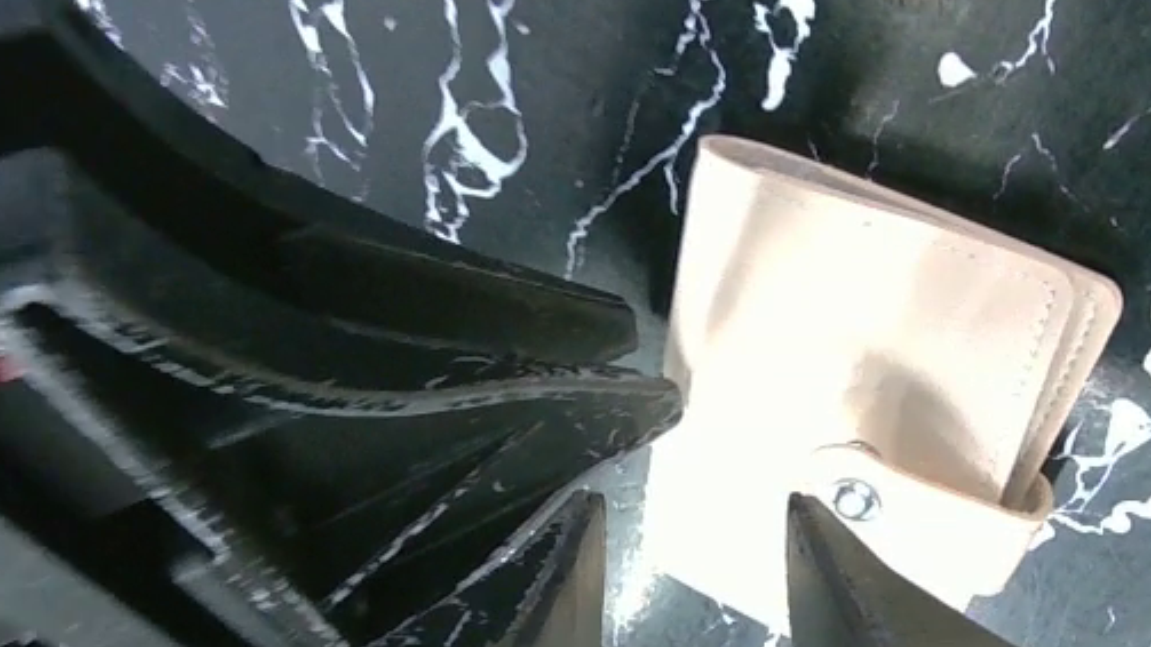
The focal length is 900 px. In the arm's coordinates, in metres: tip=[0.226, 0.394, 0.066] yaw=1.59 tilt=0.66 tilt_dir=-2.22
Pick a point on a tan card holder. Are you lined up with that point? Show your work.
Tan card holder: at (875, 355)
Going straight down, the gripper lands at: (792, 428)
Offset right in the picture ≈ 0.016 m
Offset up in the picture ≈ 0.020 m
Picture right, in the arm's axes = (cos(yaw), sin(yaw)) = (cos(1.59), sin(1.59)) = (-0.019, 1.000)
Picture up, in the arm's axes = (-sin(yaw), cos(yaw)) = (-1.000, -0.019)
Move = offset right · picture right + offset up · picture up = 0.016 · (-0.019, 1.000) + 0.020 · (-1.000, -0.019) = (-0.020, 0.016) m
Target = tip + move = (0.226, 0.394) + (-0.020, 0.016) = (0.206, 0.410) m
Length of the move = √((-0.020)² + 0.016²) = 0.026 m
Lined up (within 0.02 m)? 0.026 ≥ 0.02, so no
